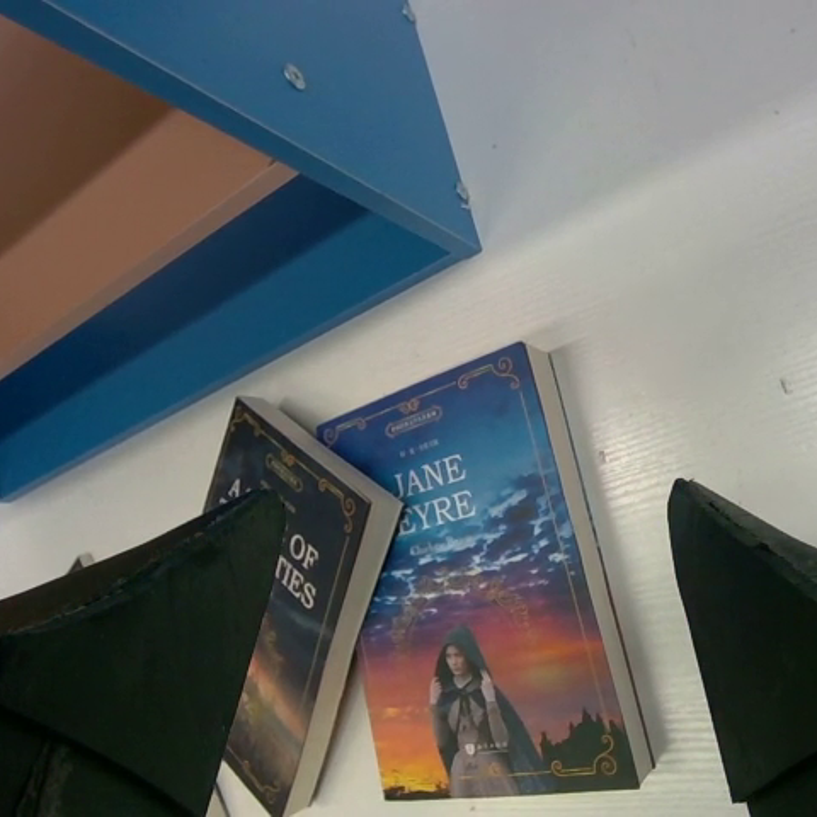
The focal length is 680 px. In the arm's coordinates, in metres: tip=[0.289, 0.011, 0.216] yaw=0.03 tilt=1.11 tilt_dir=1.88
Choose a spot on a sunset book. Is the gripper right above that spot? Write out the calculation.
Sunset book: at (499, 688)
Going straight down, the gripper lands at: (683, 507)
Offset right in the picture ≈ -0.084 m
Offset up in the picture ≈ -0.082 m
Picture right, in the arm's axes = (cos(yaw), sin(yaw)) = (cos(0.03), sin(0.03)) = (1.000, 0.030)
Picture up, in the arm's axes = (-sin(yaw), cos(yaw)) = (-0.030, 1.000)
Move = offset right × picture right + offset up × picture up = -0.084 × (1.000, 0.030) + (-0.082) × (-0.030, 1.000) = (-0.082, -0.085) m
Target = tip + move = (0.289, 0.011) + (-0.082, -0.085) = (0.207, -0.074) m
Length of the move = √((-0.082)² + (-0.085)²) = 0.118 m
Lined up (within 0.02 m)? 0.118 ≥ 0.02, so no
